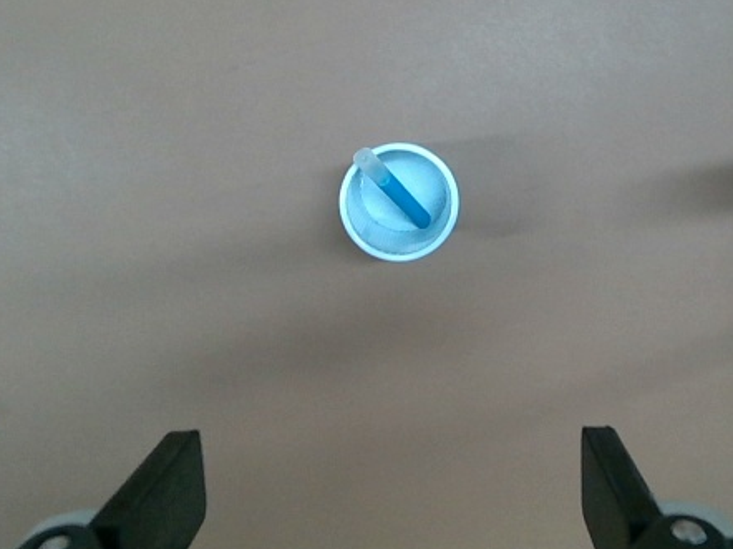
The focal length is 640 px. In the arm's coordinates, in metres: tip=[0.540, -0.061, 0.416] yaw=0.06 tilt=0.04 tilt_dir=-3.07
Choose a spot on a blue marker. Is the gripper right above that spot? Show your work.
Blue marker: at (367, 160)
Going straight down, the gripper lands at: (436, 230)
Offset right in the image ≈ -0.049 m
Offset up in the image ≈ 0.057 m
Image right, in the arm's axes = (cos(yaw), sin(yaw)) = (cos(0.06), sin(0.06)) = (0.998, 0.060)
Image up, in the arm's axes = (-sin(yaw), cos(yaw)) = (-0.060, 0.998)
Move = offset right × image right + offset up × image up = -0.049 × (0.998, 0.060) + 0.057 × (-0.060, 0.998) = (-0.052, 0.054) m
New position = tip + move = (0.540, -0.061) + (-0.052, 0.054) = (0.488, -0.007) m
Length of the move = √((-0.052)² + 0.054²) = 0.075 m
Lined up (within 0.02 m)? 0.075 ≥ 0.02, so no
